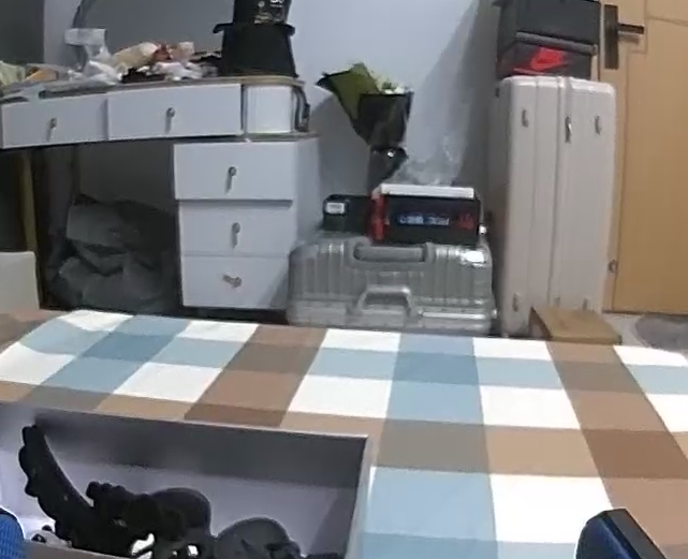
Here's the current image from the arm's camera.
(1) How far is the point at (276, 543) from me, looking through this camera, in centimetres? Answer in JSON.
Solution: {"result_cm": 21.6}
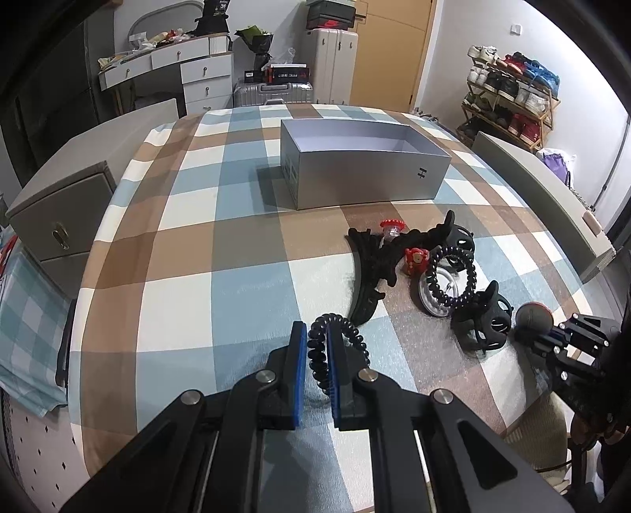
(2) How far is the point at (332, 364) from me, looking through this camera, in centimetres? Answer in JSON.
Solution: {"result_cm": 8.5}
